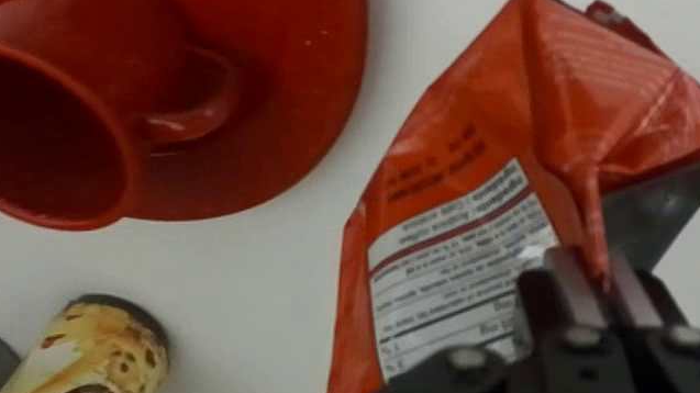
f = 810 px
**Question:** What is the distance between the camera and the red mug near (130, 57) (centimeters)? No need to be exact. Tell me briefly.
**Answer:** The red mug near (130, 57) appears at a camera distance of 32 cm.

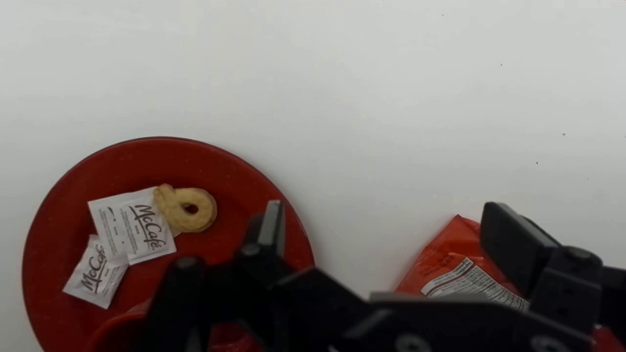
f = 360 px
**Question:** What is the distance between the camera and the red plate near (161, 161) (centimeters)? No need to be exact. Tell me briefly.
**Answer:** The red plate near (161, 161) appears at a camera distance of 32 cm.

